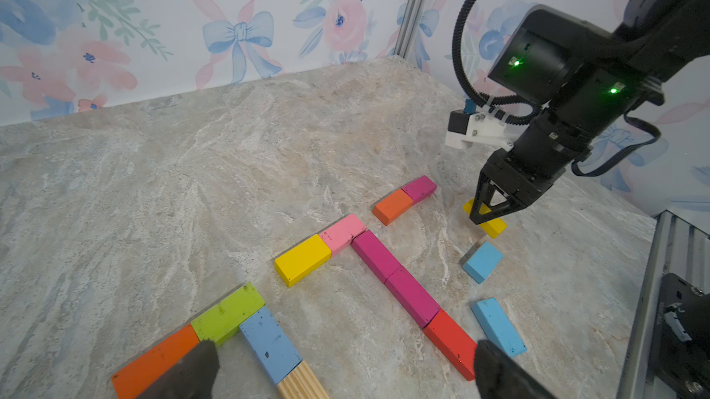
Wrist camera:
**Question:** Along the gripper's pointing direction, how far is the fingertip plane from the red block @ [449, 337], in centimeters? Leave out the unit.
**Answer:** 12.5

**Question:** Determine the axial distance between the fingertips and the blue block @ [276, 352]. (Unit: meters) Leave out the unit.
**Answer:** 0.095

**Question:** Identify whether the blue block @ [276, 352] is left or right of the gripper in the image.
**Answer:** left

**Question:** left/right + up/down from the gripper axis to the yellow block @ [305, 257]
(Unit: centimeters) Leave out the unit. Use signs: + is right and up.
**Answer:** [-4.7, -10.9]

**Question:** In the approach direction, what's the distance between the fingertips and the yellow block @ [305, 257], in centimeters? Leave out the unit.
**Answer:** 18.3

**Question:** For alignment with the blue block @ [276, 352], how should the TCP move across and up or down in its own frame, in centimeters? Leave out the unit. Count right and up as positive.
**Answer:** [-6.3, -13.8]

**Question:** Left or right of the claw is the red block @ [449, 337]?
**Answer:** right

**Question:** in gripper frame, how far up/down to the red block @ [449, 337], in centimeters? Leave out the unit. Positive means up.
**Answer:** -16.0

